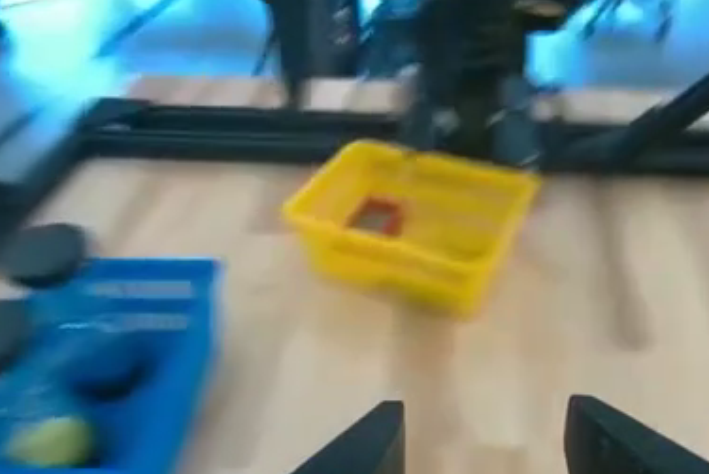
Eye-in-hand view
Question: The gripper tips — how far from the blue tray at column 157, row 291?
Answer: 335 millimetres

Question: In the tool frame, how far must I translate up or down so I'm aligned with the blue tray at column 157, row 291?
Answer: 62 millimetres down

